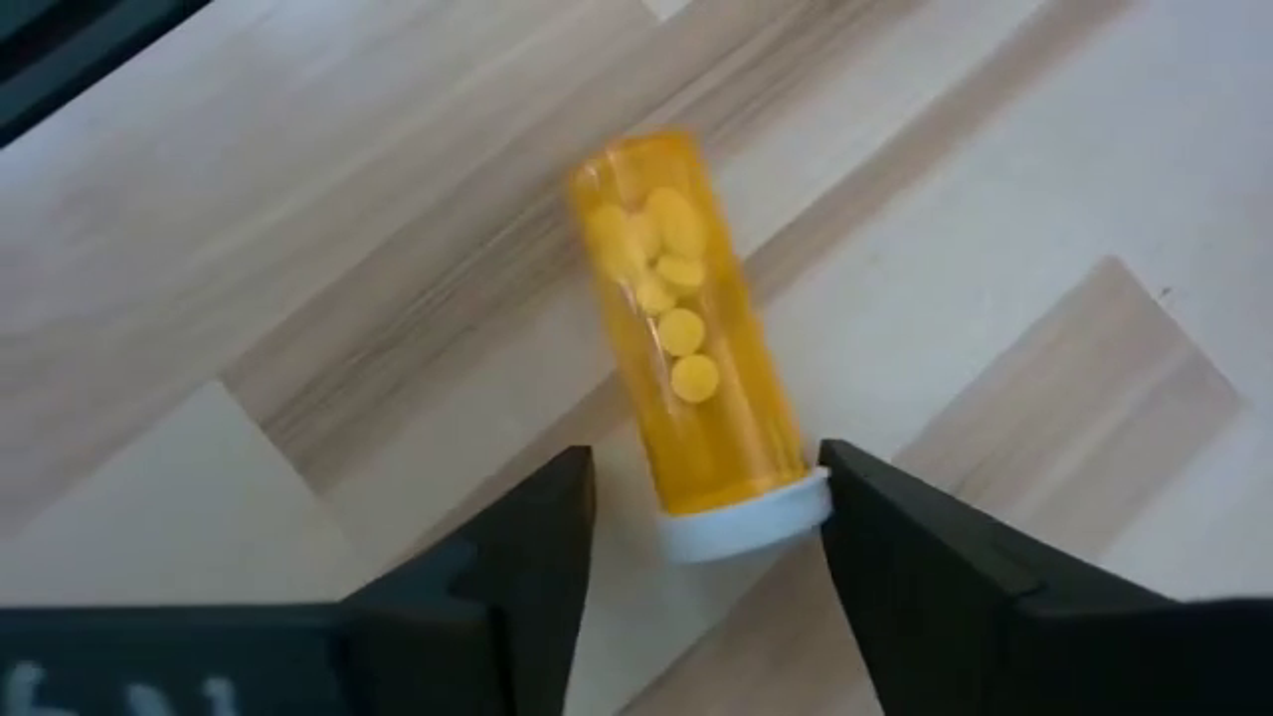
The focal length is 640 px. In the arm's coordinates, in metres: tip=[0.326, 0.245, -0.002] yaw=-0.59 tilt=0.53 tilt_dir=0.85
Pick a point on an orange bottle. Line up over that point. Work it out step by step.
Orange bottle: pixel (693, 374)
Where the gripper would land: (707, 469)
Error right in the image ≈ -0.005 m
Error up in the image ≈ 0.013 m
Image right, in the arm's axes = (cos(yaw), sin(yaw)) = (cos(-0.59), sin(-0.59)) = (0.831, -0.556)
Image up, in the arm's axes = (-sin(yaw), cos(yaw)) = (0.556, 0.831)
Move = error right × image right + error up × image up = -0.005 × (0.831, -0.556) + 0.013 × (0.556, 0.831) = (0.003, 0.014) m
New position = tip + move = (0.326, 0.245) + (0.003, 0.014) = (0.329, 0.259) m
Length of the move = √(0.003² + 0.014²) = 0.014 m
Lined up before the move (within 0.02 m)? 0.014 < 0.02, so yes
